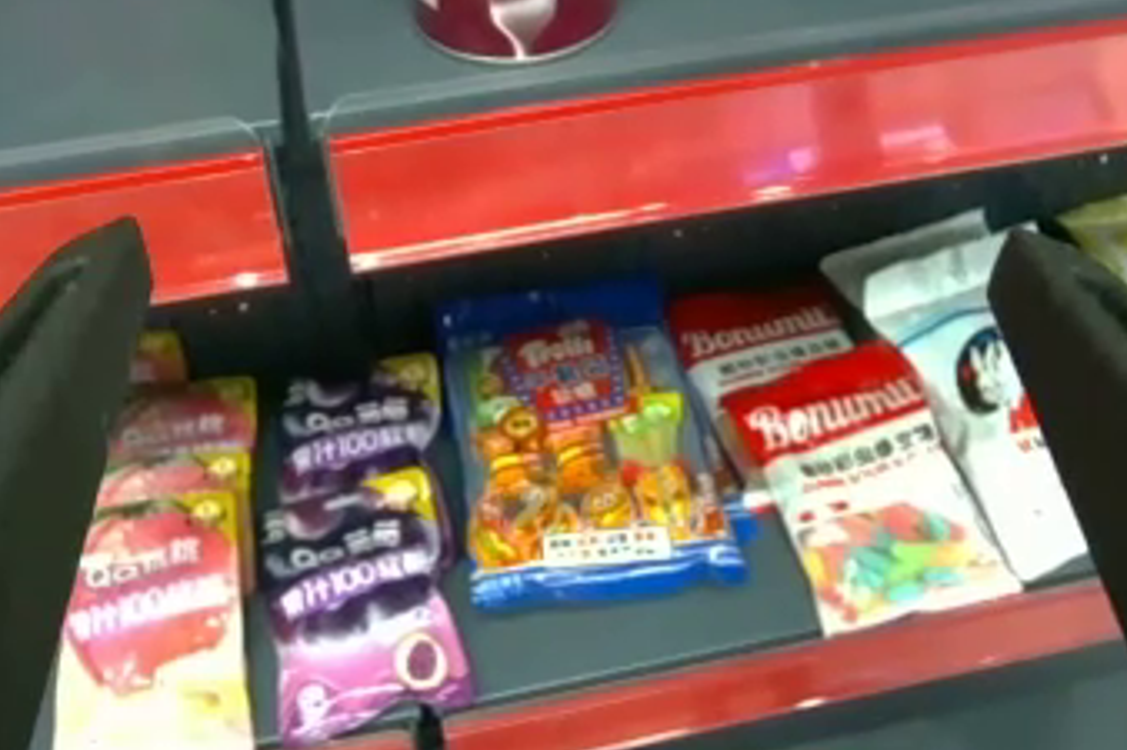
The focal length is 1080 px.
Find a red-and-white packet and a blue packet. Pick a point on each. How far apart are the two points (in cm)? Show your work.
Red-and-white packet: at (901, 558), depth: about 64.7 cm
Blue packet: at (598, 515), depth: about 65.3 cm
Difference in the image plane: about 18.2 cm
Depth difference = 65.3 - 64.7 = 0.6 cm
Distance = sqrt(difference in the image plane^2 + depth difference^2) = sqrt(18.2^2 + 0.6^2) = 18.2 cm
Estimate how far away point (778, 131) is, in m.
0.33
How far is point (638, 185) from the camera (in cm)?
32.4
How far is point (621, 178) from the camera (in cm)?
32.2
